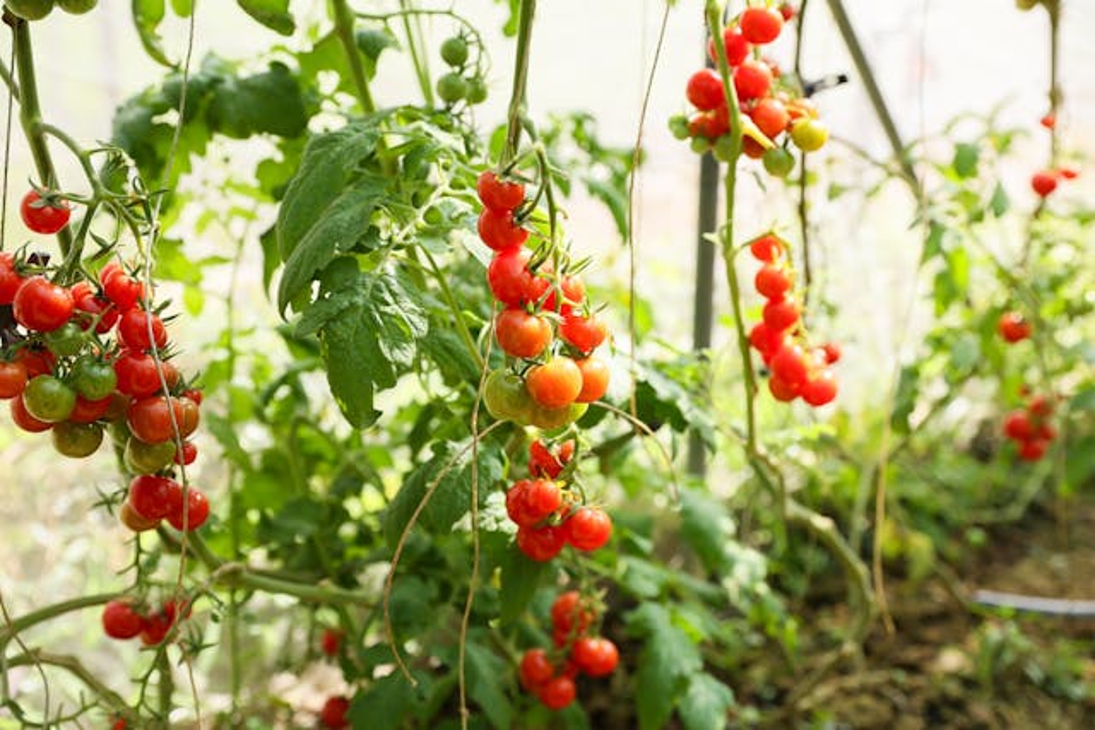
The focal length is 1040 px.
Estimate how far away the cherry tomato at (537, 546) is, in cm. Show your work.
Opposite edges: (516, 543), (564, 543)
Real size ~ 4.1 cm
Size in the image = 564 - 516 = 48 px
Distance = focal length * real size / size in the image = 1040 * 4.1 / 48 = 88.8 cm
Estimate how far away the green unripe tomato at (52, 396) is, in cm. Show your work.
Opposite edges: (21, 397), (76, 397)
Real size ~ 3.7 cm
Size in the image = 76 - 21 = 55 px
Distance = focal length * real size / size in the image = 1040 * 3.7 / 55 = 70.0 cm
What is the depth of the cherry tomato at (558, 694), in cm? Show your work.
Opposite edges: (536, 693), (576, 693)
Real size ~ 4.5 cm
Size in the image = 576 - 536 = 40 px
Distance = focal length * real size / size in the image = 1040 * 4.5 / 40 = 117.0 cm
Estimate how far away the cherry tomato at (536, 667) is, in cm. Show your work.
Opposite edges: (535, 648), (535, 692)
Real size ~ 4.9 cm
Size in the image = 692 - 648 = 44 px
Distance = focal length * real size / size in the image = 1040 * 4.9 / 44 = 115.8 cm
